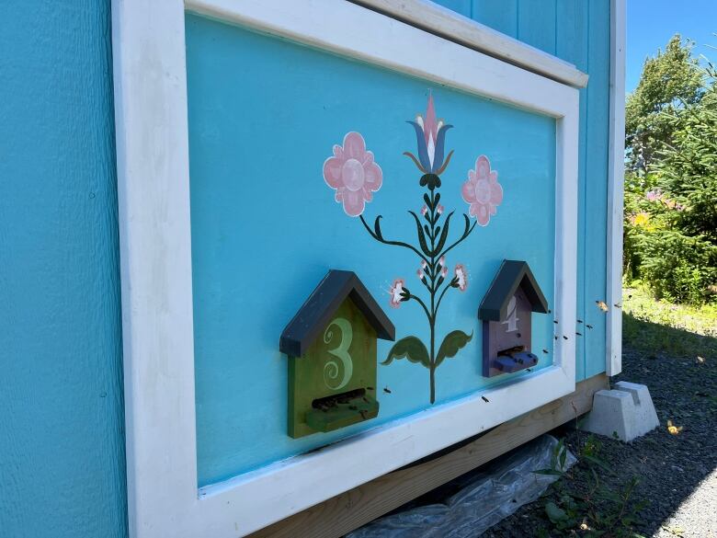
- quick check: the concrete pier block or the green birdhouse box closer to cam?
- The green birdhouse box.
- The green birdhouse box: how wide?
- 0.2 meters.
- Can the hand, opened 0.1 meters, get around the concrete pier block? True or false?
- False.
